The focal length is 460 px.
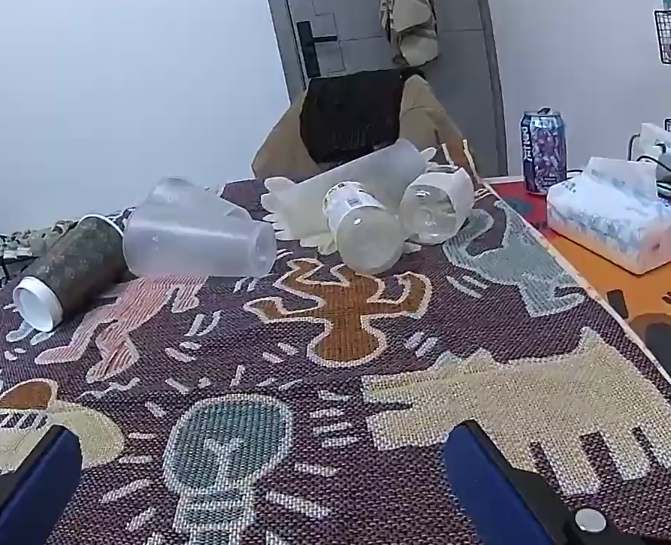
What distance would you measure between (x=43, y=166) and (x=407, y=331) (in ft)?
6.851

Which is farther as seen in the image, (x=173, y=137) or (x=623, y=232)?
(x=173, y=137)

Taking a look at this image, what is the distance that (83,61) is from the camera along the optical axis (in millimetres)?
1627

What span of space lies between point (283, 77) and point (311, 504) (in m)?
1.790

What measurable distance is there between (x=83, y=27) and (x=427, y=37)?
4.659ft

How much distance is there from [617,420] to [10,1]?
2408mm

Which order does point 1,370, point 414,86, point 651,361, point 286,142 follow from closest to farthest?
point 651,361, point 1,370, point 414,86, point 286,142

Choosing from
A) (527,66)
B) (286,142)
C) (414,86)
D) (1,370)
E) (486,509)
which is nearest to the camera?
(486,509)

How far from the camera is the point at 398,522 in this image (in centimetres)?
19.8

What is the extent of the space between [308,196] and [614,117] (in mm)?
1002

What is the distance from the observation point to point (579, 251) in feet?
1.433

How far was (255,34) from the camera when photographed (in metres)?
1.664

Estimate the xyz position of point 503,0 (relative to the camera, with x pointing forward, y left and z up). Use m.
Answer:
(1.484, -0.688, 1.042)

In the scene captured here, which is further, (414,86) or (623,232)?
(414,86)

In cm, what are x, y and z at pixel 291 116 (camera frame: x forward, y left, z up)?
(120.2, 10.9, 42.4)

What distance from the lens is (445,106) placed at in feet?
5.946

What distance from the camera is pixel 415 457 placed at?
0.234 m

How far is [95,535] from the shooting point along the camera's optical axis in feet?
0.642

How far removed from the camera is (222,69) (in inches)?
67.51

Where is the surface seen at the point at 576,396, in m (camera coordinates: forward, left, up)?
(0.249, -0.151, -0.072)

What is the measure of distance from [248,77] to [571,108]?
1226 millimetres

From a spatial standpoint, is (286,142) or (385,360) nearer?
(385,360)

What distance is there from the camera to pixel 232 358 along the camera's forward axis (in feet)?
1.117
